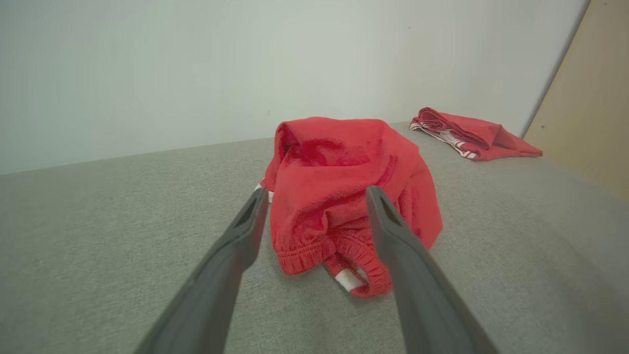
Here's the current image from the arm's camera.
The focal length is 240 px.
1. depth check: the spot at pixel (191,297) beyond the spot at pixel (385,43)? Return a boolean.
false
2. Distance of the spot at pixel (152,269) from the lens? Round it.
7 inches
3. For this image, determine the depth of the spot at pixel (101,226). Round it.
9 inches
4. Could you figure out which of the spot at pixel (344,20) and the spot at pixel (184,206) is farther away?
the spot at pixel (344,20)
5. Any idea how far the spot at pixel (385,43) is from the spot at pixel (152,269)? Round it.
27 inches
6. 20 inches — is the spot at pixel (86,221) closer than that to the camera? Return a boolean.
true
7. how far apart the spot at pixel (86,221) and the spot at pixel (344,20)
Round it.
24 inches
